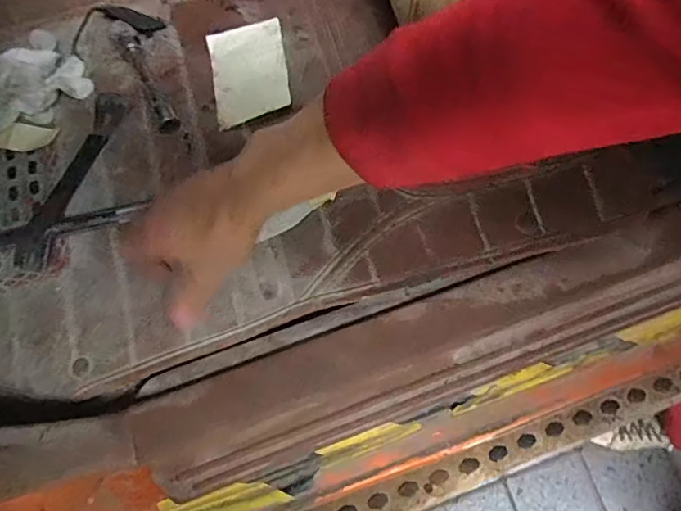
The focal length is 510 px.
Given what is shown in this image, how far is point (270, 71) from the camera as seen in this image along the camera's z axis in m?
0.53

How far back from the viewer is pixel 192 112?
541 mm

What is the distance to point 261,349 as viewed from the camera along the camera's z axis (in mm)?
440

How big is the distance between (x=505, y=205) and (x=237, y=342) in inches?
10.23

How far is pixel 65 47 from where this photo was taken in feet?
1.95

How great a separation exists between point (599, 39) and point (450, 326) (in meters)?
0.26

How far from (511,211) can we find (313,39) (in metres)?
0.28

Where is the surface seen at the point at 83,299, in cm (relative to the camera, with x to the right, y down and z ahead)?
(-23.6, 4.0, 48.2)

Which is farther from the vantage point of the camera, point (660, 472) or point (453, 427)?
point (660, 472)

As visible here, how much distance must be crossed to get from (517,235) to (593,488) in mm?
772

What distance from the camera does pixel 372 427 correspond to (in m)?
0.43

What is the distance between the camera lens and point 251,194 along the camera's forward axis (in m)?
0.34

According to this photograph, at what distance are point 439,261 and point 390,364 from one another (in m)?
0.10

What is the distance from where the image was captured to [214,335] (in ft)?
1.49

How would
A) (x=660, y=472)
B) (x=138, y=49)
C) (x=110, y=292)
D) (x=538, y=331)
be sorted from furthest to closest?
(x=660, y=472) → (x=138, y=49) → (x=110, y=292) → (x=538, y=331)

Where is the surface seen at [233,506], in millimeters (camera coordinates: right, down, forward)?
(-90, 212, 436)

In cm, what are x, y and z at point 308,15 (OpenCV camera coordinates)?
(-3.4, -25.4, 54.3)

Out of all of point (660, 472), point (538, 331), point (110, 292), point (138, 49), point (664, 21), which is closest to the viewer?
point (664, 21)

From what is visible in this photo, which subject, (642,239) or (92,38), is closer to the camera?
(642,239)

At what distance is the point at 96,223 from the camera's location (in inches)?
19.67

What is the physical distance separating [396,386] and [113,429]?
8.94 inches

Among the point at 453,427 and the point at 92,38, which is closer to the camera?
the point at 453,427

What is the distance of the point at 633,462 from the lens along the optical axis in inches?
37.38
